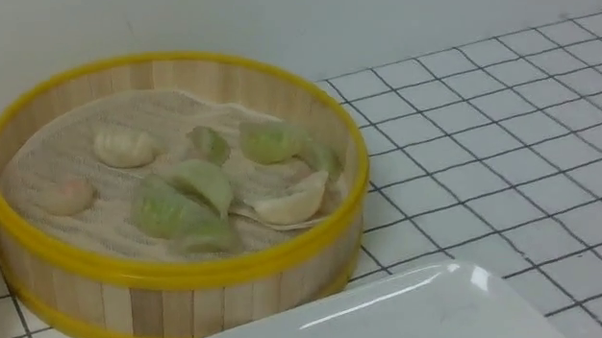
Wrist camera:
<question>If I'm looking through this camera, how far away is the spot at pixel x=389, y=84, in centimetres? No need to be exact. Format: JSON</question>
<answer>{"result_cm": 82}</answer>
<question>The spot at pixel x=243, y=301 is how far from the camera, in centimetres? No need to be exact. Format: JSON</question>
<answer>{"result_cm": 50}</answer>
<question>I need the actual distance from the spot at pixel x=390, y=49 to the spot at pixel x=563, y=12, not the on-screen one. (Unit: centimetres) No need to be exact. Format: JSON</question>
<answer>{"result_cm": 21}</answer>
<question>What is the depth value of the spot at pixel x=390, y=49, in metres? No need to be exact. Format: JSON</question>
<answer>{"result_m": 0.84}</answer>
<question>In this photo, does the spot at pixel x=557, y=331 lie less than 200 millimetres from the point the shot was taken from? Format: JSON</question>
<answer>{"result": false}</answer>
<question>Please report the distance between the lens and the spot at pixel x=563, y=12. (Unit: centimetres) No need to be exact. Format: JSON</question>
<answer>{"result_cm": 94}</answer>
